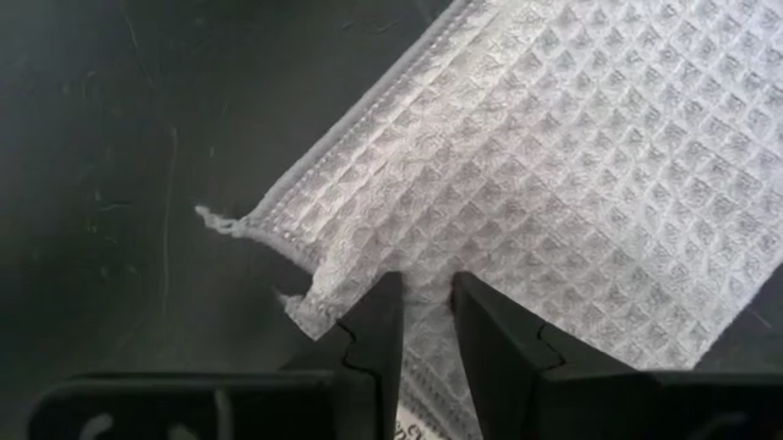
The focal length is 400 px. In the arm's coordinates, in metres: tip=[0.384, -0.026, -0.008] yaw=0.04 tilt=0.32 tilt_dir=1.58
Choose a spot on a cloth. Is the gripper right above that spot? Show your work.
Cloth: pixel (551, 160)
Spot straight below the gripper: (431, 292)
Gap right in the image ≈ 0.028 m
Gap up in the image ≈ 0.035 m
Image right, in the arm's axes = (cos(yaw), sin(yaw)) = (cos(0.04), sin(0.04)) = (0.999, 0.040)
Image up, in the arm's axes = (-sin(yaw), cos(yaw)) = (-0.040, 0.999)
Move = gap right × image right + gap up × image up = 0.028 × (0.999, 0.040) + 0.035 × (-0.040, 0.999) = (0.027, 0.036) m
Target = tip + move = (0.384, -0.026) + (0.027, 0.036) = (0.411, 0.010) m
Distance to move = √(0.027² + 0.036²) = 0.045 m
Lined up (within 0.02 m)? 0.045 ≥ 0.02, so no
